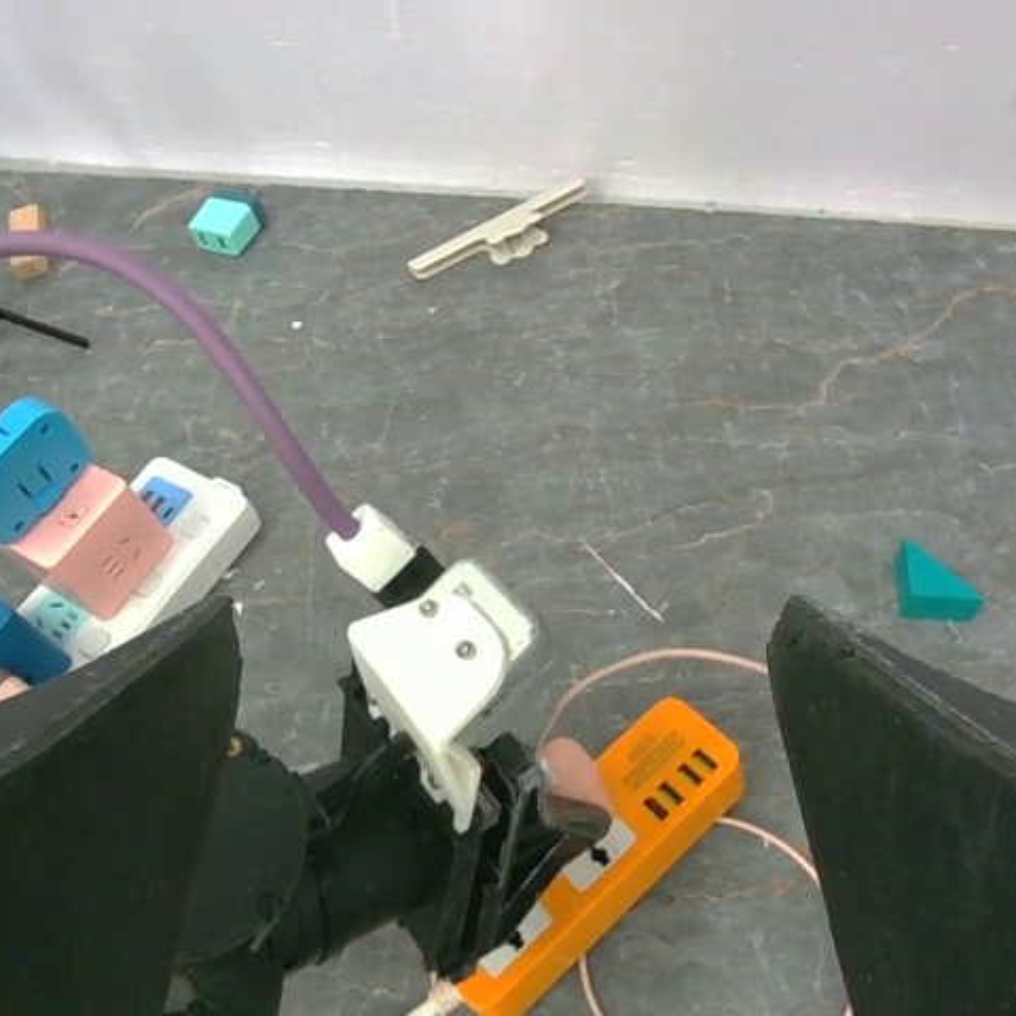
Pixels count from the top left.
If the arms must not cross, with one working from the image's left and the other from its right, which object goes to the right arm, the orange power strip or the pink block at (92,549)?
the orange power strip
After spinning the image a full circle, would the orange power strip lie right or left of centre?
right
